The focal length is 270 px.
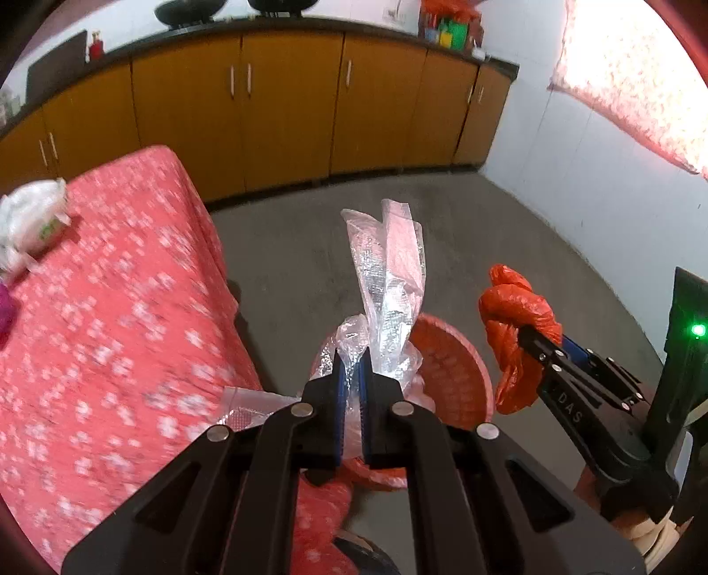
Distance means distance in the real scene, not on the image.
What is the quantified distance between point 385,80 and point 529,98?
0.99 meters

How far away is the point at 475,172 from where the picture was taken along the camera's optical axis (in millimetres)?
1663

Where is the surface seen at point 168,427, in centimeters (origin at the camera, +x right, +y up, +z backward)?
(-8.6, -6.5, -9.3)

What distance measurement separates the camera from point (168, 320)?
133 millimetres

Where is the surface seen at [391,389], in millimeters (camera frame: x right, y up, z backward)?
(13, -36, -91)

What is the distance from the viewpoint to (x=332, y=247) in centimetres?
95.4

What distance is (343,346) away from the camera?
0.12m

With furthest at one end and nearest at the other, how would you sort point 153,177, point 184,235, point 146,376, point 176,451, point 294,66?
1. point 294,66
2. point 153,177
3. point 184,235
4. point 146,376
5. point 176,451

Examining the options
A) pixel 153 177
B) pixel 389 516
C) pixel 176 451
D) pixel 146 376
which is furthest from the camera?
pixel 389 516

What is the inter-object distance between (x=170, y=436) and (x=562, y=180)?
5.952 ft

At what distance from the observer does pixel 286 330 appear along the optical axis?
0.72m

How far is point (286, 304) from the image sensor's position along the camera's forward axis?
0.77 m

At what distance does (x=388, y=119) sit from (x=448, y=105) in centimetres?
38.0

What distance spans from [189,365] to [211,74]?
0.96 m

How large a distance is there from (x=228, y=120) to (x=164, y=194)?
76.9 cm

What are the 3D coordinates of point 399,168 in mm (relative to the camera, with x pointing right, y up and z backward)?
(250, 651, -1382)

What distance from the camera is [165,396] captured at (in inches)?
4.04

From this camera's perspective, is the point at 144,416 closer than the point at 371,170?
Yes

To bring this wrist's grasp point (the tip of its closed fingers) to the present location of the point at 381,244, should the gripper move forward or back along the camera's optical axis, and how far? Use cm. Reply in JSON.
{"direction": "forward", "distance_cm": 3.7}

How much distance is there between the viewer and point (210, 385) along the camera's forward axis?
121 mm

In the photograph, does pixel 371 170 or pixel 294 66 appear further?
pixel 371 170

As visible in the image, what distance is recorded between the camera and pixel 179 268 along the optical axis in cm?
16.7

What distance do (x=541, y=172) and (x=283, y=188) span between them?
148.6cm

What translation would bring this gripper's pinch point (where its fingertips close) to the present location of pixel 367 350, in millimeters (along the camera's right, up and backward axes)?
(6, 6, 9)

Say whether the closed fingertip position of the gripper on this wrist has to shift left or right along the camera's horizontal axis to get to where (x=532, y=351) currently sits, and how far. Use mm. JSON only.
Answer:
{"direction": "right", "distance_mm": 128}

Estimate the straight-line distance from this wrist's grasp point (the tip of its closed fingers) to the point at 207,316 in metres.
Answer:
0.10
